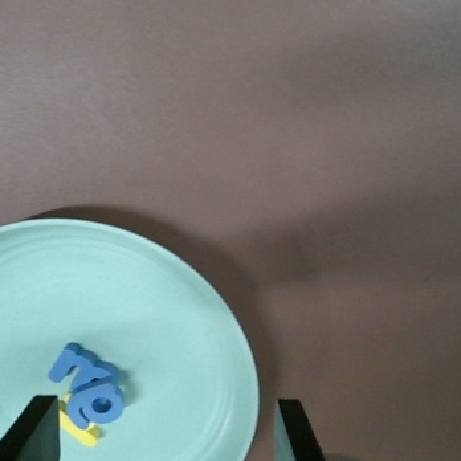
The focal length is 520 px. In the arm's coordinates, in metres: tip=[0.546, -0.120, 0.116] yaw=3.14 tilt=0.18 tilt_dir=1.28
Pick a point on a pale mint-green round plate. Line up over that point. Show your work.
Pale mint-green round plate: at (31, 288)
Where the gripper would land: (190, 301)
Offset right in the image ≈ -0.089 m
Offset up in the image ≈ 0.005 m
Image right, in the arm's axes = (cos(yaw), sin(yaw)) = (cos(3.14), sin(3.14)) = (-1.000, 0.002)
Image up, in the arm's axes = (-sin(yaw), cos(yaw)) = (-0.002, -1.000)
Move = offset right × image right + offset up × image up = -0.089 × (-1.000, 0.002) + 0.005 × (-0.002, -1.000) = (0.089, -0.005) m
New position = tip + move = (0.546, -0.120) + (0.089, -0.005) = (0.635, -0.125) m
Distance to move = √(0.089² + (-0.005)²) = 0.089 m
Lined up already (within 0.02 m)? 0.089 ≥ 0.02, so no
